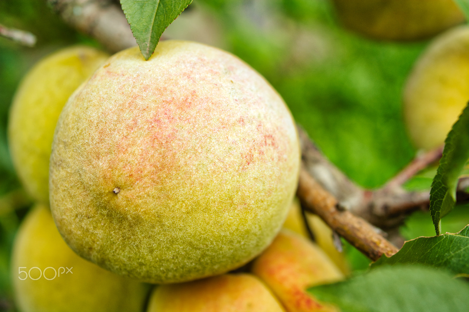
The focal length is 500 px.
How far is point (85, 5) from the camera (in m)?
0.189
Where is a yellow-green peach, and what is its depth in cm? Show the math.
Position in the image: (173, 164)
Opposite edges: (53, 213), (291, 116)
Span in pixels = sqrt((291 - 53)^2 + (213 - 116)^2) = 257 px
Actual span ≈ 7.0 cm
Depth = focal length * actual span / span in pixels = 500 * 7.0 / 257 = 13.6 cm
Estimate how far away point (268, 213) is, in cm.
14.2
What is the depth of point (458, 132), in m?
0.114
